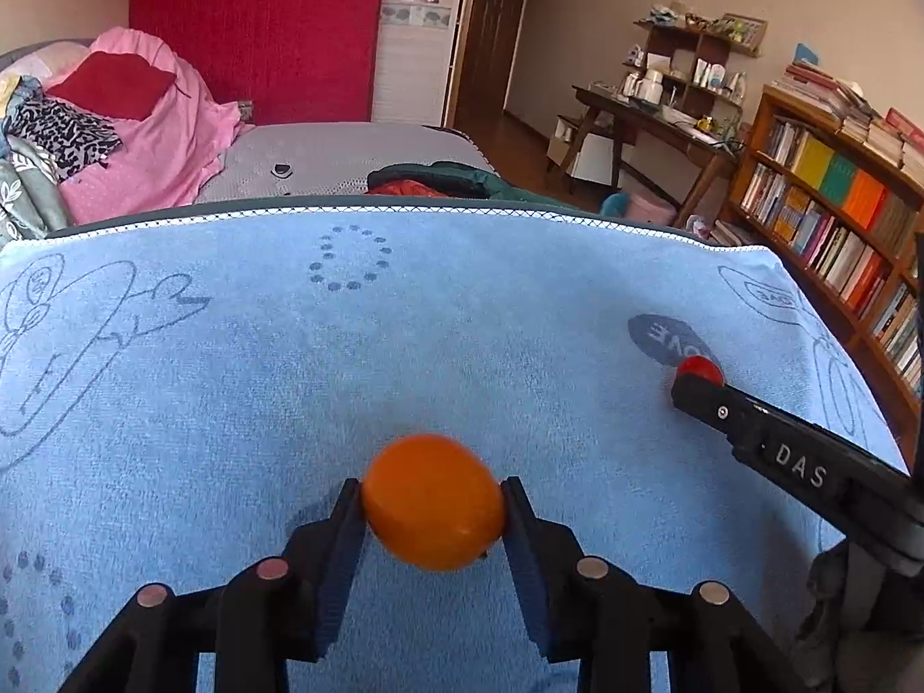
- Planning a pinch grasp on the orange: how wide is it? (in meters)
- 0.038 m.
- How far away does the orange sit from the point where this was shot? (in meters)
- 0.103 m.
